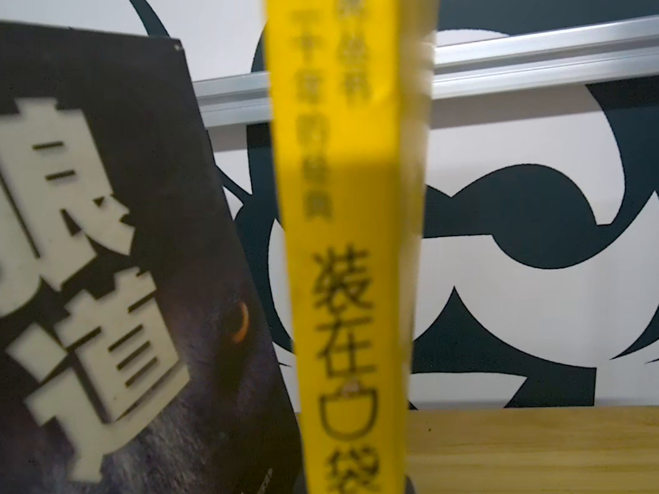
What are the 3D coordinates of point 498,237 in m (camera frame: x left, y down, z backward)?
(-0.134, -0.006, -0.316)

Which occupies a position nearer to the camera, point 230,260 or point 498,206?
point 230,260

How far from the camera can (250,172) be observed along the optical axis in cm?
34.9

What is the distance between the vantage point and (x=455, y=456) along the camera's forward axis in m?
0.224

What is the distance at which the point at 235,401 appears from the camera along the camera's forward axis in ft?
0.577

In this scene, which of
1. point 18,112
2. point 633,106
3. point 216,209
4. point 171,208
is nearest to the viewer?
point 18,112

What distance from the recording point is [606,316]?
1.029 feet

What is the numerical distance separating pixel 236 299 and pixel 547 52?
0.223m

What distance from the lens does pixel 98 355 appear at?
0.128 metres

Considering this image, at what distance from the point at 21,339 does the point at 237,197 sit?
25.5cm

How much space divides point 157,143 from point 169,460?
10.2 centimetres

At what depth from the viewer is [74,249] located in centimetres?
12.7

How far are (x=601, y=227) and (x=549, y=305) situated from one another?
70 millimetres

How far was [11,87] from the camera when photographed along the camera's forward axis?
0.118 m

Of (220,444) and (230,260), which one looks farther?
(230,260)

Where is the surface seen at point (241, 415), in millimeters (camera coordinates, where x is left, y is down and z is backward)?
(36, 66, -177)

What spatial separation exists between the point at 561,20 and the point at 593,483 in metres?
0.260

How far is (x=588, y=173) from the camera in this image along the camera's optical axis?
0.940 ft

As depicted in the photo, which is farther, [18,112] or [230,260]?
[230,260]

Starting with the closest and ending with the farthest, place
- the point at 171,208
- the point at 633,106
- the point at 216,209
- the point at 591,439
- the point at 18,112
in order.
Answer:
the point at 18,112 → the point at 171,208 → the point at 216,209 → the point at 591,439 → the point at 633,106

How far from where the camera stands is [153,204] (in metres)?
0.154

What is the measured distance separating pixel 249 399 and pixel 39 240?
0.100m

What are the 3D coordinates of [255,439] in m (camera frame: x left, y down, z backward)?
(0.031, 0.078, -0.183)
